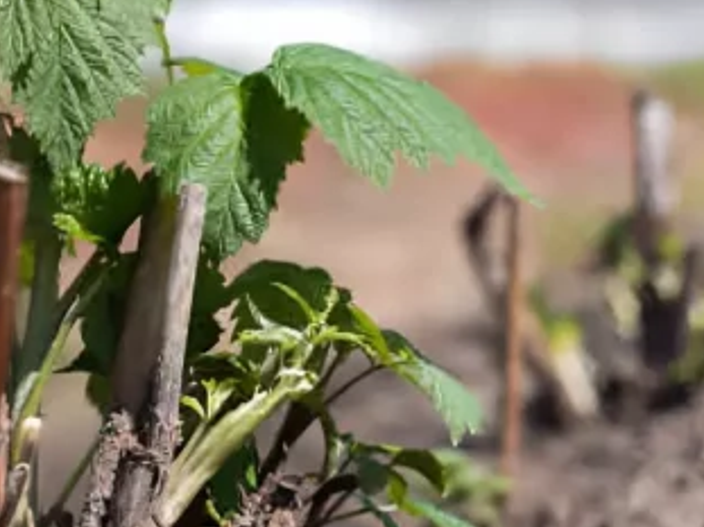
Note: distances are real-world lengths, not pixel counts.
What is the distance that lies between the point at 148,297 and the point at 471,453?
2.88 m

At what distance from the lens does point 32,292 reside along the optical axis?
7.20 ft

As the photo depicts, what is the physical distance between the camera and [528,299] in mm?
5022

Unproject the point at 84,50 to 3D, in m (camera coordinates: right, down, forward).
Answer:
(-0.27, -0.22, 1.97)

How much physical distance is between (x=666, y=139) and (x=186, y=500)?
3.62 m

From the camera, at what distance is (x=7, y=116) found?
211cm

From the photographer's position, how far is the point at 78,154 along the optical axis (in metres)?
2.00

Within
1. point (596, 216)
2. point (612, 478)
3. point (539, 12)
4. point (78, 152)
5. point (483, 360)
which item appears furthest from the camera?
point (539, 12)

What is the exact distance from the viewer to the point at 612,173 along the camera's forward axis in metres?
10.9

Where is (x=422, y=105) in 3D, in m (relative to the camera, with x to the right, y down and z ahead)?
(0.07, -0.17, 2.05)

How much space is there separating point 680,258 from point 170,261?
3.46 meters

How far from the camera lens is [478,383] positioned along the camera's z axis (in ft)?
19.6

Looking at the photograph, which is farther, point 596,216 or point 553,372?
point 596,216

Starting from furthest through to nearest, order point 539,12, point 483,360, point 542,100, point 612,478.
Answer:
point 539,12
point 542,100
point 483,360
point 612,478

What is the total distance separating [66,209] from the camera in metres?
2.11

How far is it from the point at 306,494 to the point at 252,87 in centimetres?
49

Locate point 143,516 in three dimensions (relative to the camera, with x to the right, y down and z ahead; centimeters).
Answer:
(-22, 27, 209)

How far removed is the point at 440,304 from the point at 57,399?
2021 millimetres

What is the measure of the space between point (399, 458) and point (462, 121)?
17.0 inches

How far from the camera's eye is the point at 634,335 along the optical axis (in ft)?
18.0

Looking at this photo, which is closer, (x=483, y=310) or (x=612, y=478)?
(x=612, y=478)

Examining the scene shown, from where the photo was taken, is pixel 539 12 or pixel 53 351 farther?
pixel 539 12

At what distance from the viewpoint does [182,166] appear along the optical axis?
2.01 meters
